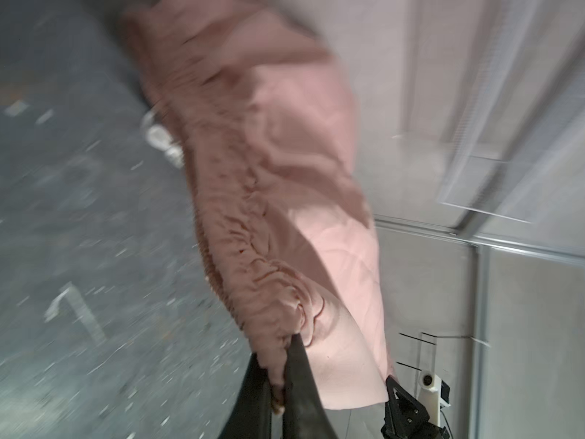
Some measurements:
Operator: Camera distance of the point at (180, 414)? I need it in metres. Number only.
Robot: 0.344
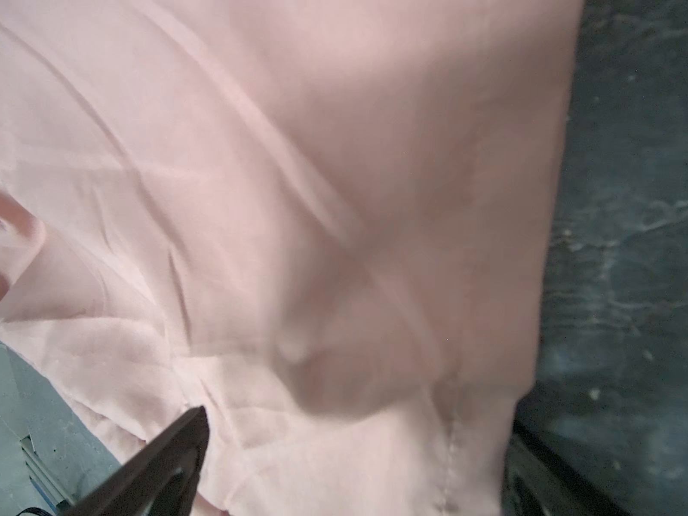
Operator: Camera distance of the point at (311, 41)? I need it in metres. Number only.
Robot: 0.079
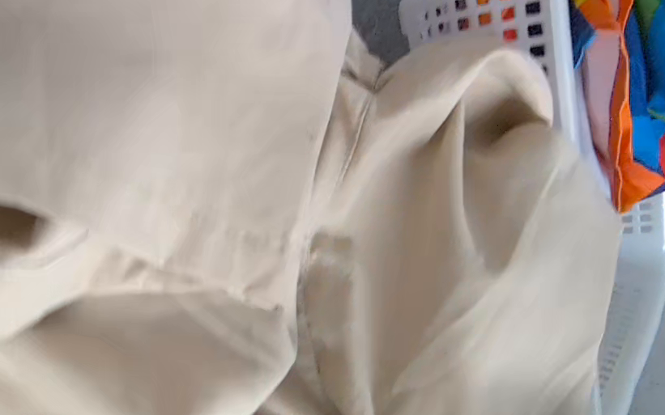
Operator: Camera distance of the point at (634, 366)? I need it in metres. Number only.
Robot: 0.490
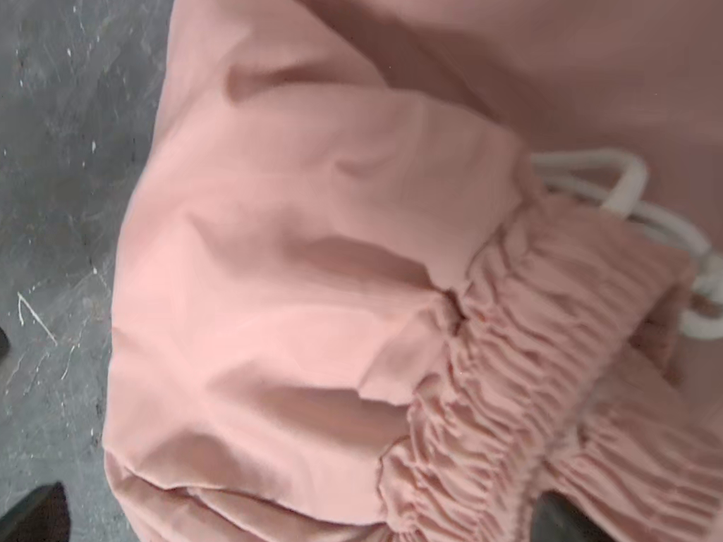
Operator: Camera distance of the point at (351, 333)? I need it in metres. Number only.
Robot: 0.143
